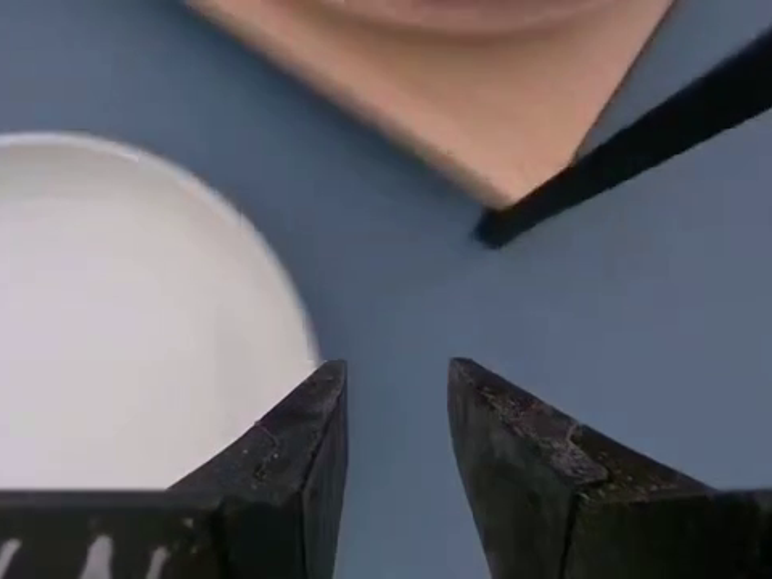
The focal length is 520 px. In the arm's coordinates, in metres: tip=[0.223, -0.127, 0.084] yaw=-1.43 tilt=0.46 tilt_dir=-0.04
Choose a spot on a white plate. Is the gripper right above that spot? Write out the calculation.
White plate: at (41, 324)
Going straight down, the gripper lands at: (353, 368)
Offset right in the image ≈ -0.119 m
Offset up in the image ≈ 0.018 m
Image right, in the arm's axes = (cos(yaw), sin(yaw)) = (cos(-1.43), sin(-1.43)) = (0.140, -0.990)
Image up, in the arm's axes = (-sin(yaw), cos(yaw)) = (0.990, 0.140)
Move = offset right × image right + offset up × image up = -0.119 × (0.140, -0.990) + 0.018 × (0.990, 0.140) = (0.001, 0.120) m
New position = tip + move = (0.223, -0.127) + (0.001, 0.120) = (0.224, -0.007) m
Length of the move = √(0.001² + 0.120²) = 0.120 m
Lined up (within 0.02 m)? 0.120 ≥ 0.02, so no
